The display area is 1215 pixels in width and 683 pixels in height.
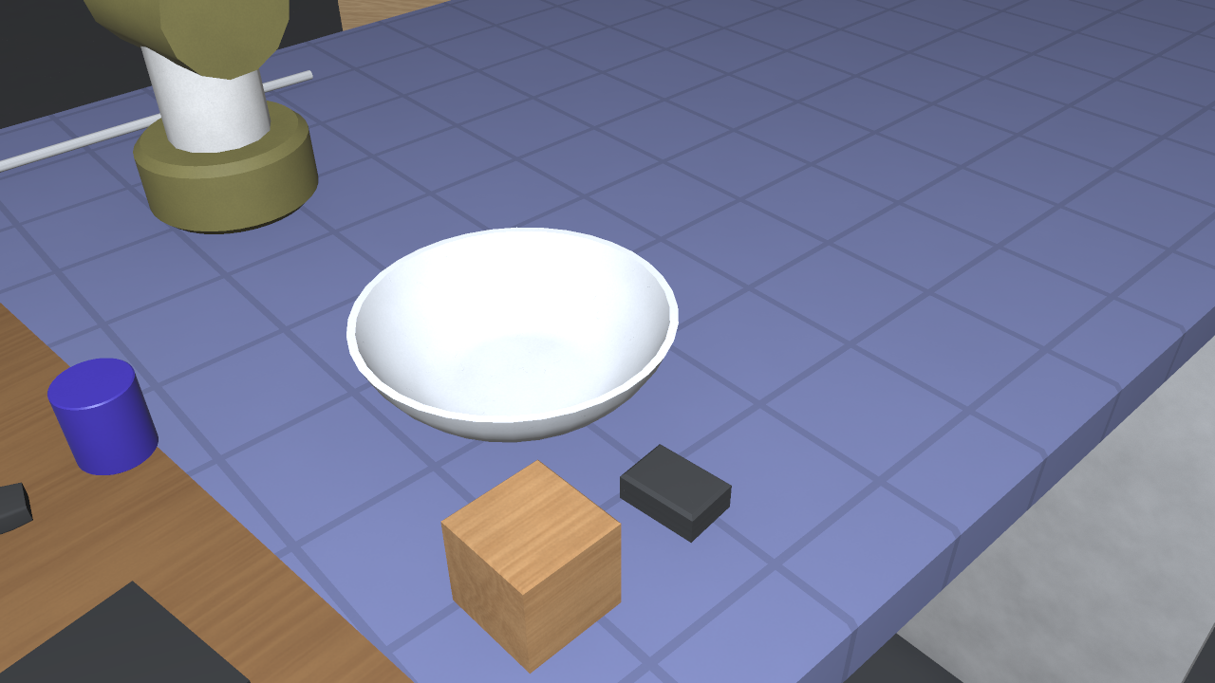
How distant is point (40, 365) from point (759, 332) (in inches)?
11.04

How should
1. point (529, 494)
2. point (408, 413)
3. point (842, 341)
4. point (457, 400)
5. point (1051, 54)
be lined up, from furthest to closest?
1. point (1051, 54)
2. point (842, 341)
3. point (457, 400)
4. point (408, 413)
5. point (529, 494)

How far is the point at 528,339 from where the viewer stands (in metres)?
0.403

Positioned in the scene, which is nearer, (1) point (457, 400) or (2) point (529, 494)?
(2) point (529, 494)

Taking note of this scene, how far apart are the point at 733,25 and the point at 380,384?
438 mm

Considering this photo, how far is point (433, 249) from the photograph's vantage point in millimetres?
403

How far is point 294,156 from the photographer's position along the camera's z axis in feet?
1.558

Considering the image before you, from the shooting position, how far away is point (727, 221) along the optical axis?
1.578 ft

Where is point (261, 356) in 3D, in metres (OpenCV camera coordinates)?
(-0.135, 0.006, 0.403)

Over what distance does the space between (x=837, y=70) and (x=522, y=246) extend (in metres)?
0.295

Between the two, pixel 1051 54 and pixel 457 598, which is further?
pixel 1051 54

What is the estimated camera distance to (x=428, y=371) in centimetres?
38.5

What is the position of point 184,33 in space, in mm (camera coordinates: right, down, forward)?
(-170, -124, 416)

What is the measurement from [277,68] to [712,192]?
0.973 feet

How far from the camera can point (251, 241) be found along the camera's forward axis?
1.543ft

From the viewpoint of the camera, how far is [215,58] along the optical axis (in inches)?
16.96

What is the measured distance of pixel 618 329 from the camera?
1.296 ft
